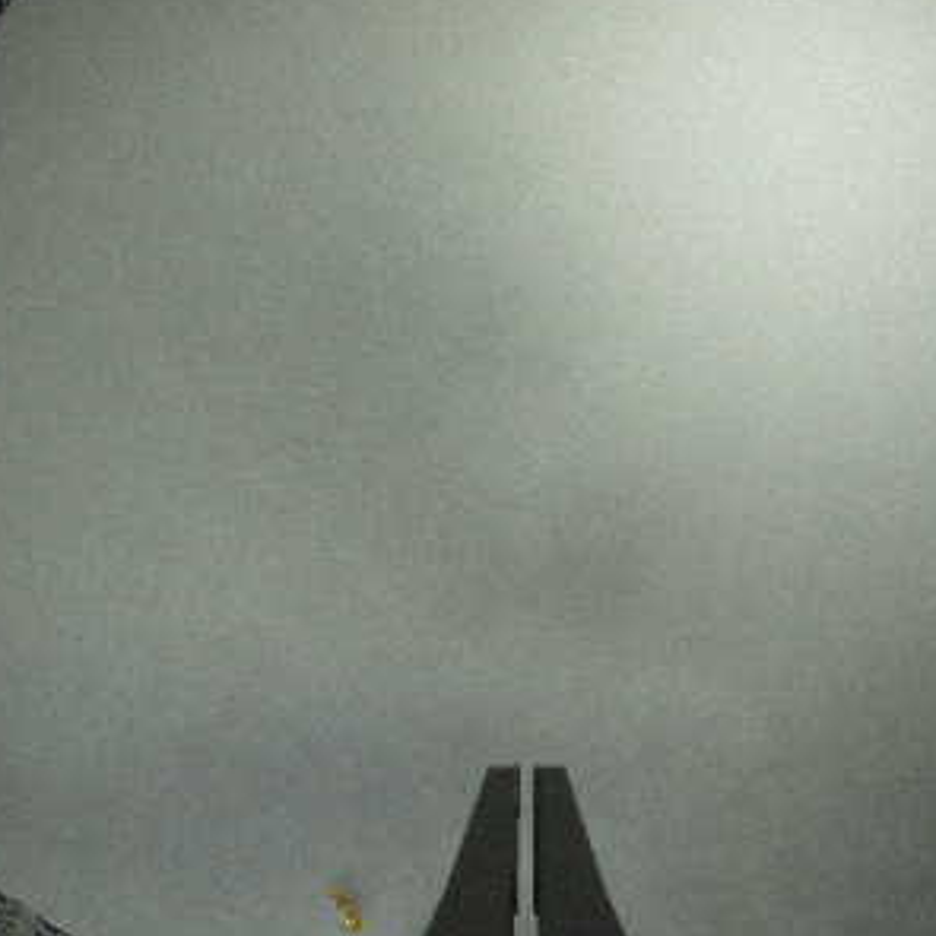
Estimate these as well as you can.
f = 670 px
Measured along the approach axis, the fingertips are short of the point at [312, 188] by 3.1 cm.
From the end effector fingertips to the point at [509, 664] it is 3.0 cm.
The lateral correction needed for the point at [312, 188] is to the left.
Relative to the jaws, the side-to-side position of the point at [93, 328] is 8.8 cm left.
